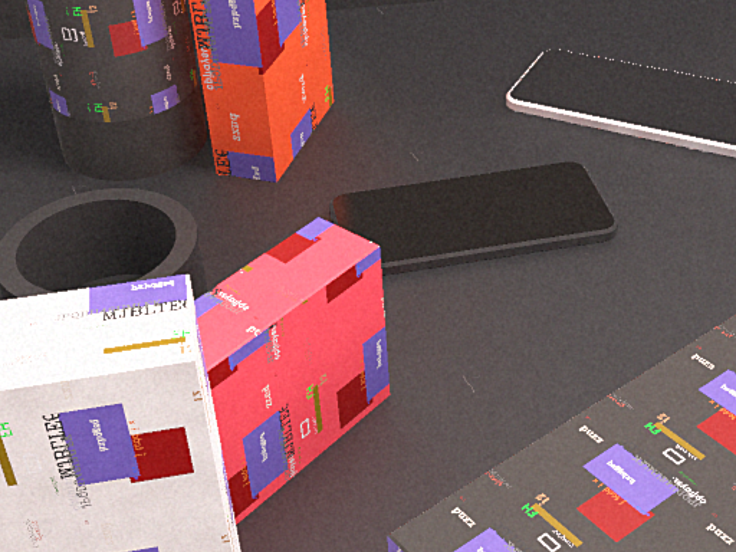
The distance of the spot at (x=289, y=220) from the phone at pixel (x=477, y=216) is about 10.5 cm.
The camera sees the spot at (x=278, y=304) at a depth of 49.0 cm.
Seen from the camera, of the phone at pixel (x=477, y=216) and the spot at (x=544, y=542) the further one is the phone at pixel (x=477, y=216).
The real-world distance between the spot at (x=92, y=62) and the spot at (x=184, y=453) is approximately 38.1 cm.
